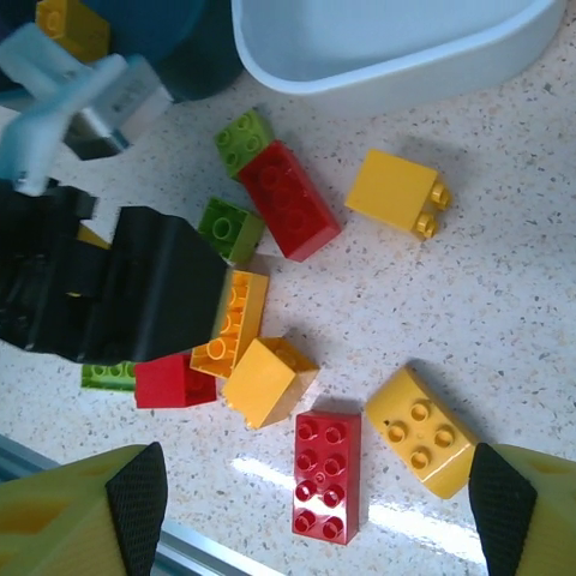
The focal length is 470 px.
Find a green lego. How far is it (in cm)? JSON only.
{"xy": [249, 135], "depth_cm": 28.3}
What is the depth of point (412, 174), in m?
0.226
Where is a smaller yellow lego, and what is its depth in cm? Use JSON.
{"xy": [400, 192], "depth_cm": 22.8}
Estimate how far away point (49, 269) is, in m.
0.158
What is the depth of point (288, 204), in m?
0.264
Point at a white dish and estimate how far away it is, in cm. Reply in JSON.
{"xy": [358, 57], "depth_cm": 27.5}
